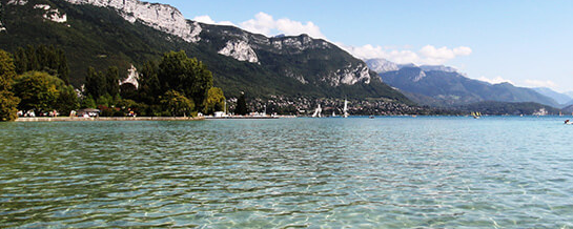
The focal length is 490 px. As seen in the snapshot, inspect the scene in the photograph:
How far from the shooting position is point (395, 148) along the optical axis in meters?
35.8

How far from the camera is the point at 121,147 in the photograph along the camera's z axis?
35855 millimetres

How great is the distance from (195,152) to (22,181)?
13.5 meters

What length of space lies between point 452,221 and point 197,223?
5.91m

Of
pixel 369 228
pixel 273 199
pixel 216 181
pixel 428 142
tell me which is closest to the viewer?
pixel 369 228

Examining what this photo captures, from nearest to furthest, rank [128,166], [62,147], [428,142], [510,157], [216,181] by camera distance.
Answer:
1. [216,181]
2. [128,166]
3. [510,157]
4. [62,147]
5. [428,142]

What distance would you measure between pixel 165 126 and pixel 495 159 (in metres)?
63.8

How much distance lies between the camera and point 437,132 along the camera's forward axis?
67.1 meters

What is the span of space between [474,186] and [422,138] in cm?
3559

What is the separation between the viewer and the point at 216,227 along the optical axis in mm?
11308

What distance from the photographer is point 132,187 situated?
17.4m

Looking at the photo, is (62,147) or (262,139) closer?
(62,147)

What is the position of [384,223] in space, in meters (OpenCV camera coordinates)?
(2.32, 2.50, 11.43)

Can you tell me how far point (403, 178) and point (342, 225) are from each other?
880cm

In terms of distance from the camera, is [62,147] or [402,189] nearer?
[402,189]

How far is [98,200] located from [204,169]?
792 cm

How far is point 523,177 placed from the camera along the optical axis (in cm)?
1938

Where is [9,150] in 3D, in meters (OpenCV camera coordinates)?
(-16.20, 2.03, 32.02)

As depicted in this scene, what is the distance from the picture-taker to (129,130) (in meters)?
65.3

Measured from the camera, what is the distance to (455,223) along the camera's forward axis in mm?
11285

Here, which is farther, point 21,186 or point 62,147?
point 62,147

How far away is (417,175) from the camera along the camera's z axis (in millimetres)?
20037

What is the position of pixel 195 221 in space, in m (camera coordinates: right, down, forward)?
(-2.02, 2.43, 11.98)
